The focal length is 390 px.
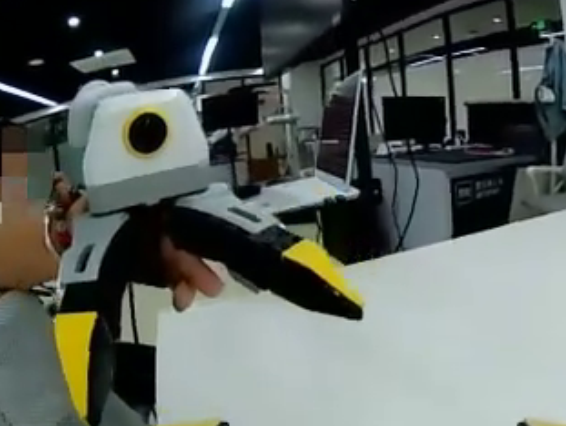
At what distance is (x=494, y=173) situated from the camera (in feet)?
6.81

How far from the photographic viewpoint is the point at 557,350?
0.33 m

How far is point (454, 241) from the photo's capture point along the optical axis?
2.402 feet

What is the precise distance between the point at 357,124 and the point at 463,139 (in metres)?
2.74

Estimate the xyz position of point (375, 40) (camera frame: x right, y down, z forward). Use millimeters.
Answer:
(1164, -2376, 4809)

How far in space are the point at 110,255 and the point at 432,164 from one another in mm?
2164

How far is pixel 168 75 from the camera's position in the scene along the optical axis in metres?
5.53

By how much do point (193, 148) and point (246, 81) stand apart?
570.3 centimetres

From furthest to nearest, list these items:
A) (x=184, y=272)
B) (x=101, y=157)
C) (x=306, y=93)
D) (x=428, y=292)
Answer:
(x=306, y=93) → (x=428, y=292) → (x=184, y=272) → (x=101, y=157)

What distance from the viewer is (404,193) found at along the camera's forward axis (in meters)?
2.30

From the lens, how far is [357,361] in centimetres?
39.8

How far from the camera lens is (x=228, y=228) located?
198mm

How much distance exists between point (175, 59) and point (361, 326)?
5567 mm

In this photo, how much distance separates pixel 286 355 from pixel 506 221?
2.26 m

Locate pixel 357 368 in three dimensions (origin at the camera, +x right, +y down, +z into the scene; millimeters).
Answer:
(76, 167, 385)

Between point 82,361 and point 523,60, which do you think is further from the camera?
point 523,60

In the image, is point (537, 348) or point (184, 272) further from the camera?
point (537, 348)

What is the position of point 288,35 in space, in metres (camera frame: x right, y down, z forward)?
(-0.002, -0.400, 0.810)

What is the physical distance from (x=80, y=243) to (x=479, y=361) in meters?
0.38

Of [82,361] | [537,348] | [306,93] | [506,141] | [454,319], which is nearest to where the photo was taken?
[82,361]

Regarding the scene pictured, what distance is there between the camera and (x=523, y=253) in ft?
2.00

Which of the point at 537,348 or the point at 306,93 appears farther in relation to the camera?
the point at 306,93

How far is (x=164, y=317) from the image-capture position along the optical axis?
0.59 metres
